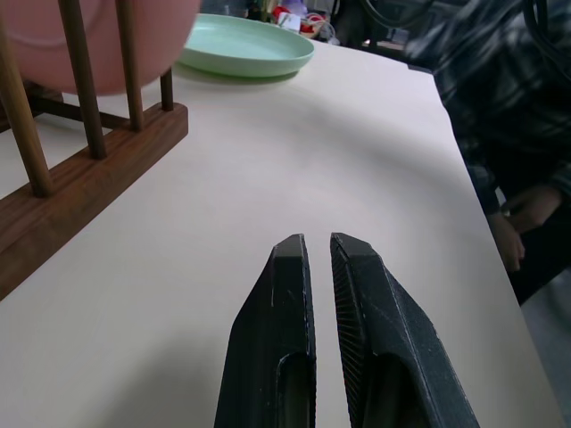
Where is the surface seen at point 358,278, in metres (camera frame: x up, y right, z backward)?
(-0.013, 0.015, -0.072)

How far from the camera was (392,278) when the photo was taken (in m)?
0.07

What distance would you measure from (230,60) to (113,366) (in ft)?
1.01

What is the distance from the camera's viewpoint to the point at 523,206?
821 mm

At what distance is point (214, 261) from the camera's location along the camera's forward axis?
0.17m

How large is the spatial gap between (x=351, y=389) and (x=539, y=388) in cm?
13.0

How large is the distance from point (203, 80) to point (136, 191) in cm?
19.6

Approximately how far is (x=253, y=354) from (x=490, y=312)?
0.16m

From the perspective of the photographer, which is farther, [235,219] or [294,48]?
[294,48]

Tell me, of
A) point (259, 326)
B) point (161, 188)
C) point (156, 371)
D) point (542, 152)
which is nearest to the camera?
point (259, 326)

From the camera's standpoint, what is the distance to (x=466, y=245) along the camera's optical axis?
0.720 feet

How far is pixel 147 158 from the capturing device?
0.22 m

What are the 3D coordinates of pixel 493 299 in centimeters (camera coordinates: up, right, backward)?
(-4.5, 11.2, -18.7)

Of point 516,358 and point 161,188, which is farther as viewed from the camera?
point 161,188

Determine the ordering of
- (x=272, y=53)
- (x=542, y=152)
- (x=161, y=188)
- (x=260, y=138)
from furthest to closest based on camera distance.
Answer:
(x=542, y=152), (x=272, y=53), (x=260, y=138), (x=161, y=188)

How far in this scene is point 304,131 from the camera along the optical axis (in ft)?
0.99

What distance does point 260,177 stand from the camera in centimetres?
23.4

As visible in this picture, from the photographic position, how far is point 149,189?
20.5cm

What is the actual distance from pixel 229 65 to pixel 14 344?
307mm

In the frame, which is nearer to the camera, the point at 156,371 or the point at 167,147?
the point at 156,371

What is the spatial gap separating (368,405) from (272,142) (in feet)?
0.77

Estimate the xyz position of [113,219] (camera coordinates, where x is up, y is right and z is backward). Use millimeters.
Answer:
(-2, -88, -180)

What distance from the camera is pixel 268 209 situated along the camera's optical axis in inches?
8.20
